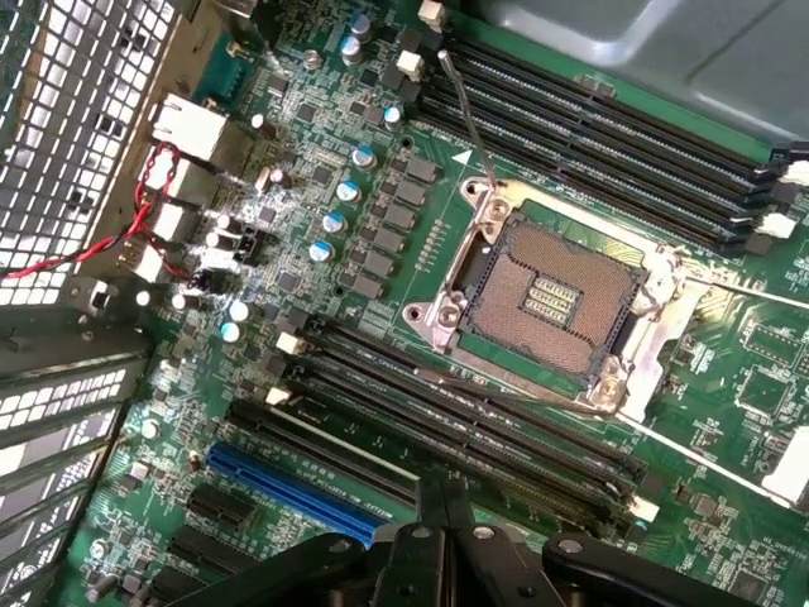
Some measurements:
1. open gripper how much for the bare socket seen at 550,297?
86 mm
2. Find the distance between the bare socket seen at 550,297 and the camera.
201 mm
